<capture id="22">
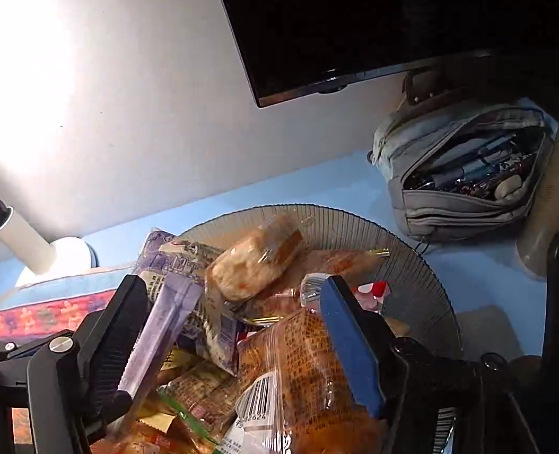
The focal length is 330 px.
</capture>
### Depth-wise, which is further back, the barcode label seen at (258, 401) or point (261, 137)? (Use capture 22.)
point (261, 137)

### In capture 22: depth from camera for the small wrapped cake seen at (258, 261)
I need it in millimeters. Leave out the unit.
210

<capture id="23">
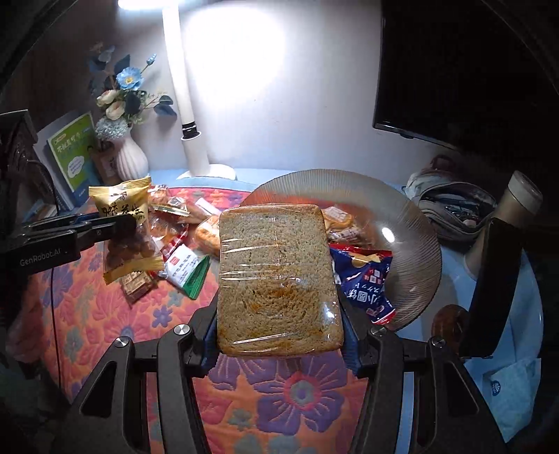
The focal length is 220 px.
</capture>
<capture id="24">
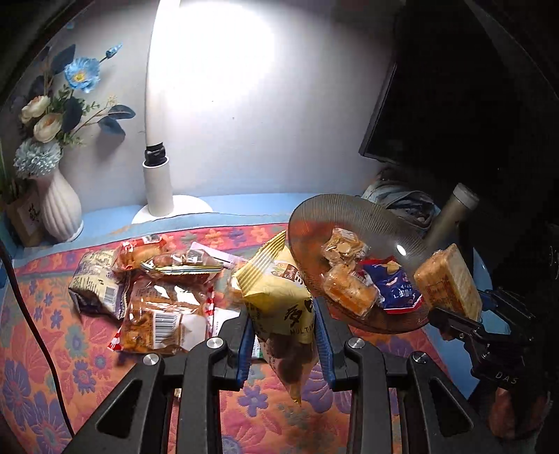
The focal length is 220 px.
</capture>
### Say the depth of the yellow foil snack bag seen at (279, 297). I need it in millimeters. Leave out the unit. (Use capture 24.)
92

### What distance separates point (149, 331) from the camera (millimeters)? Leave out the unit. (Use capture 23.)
229

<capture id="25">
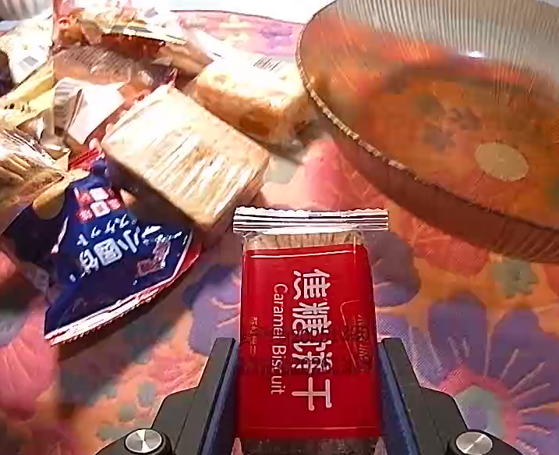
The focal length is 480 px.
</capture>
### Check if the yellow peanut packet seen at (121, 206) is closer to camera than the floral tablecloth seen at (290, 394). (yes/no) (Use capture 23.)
yes

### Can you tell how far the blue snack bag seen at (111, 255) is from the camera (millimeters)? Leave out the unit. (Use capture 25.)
207

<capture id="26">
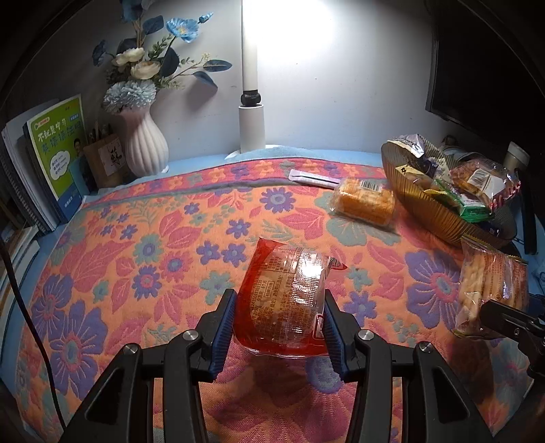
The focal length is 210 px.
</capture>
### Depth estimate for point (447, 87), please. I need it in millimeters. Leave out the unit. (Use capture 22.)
343

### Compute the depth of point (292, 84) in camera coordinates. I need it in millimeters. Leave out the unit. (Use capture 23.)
349

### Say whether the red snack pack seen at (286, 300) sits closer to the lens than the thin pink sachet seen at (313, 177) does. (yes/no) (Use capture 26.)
yes

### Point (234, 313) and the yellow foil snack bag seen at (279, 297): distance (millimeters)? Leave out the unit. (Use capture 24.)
177

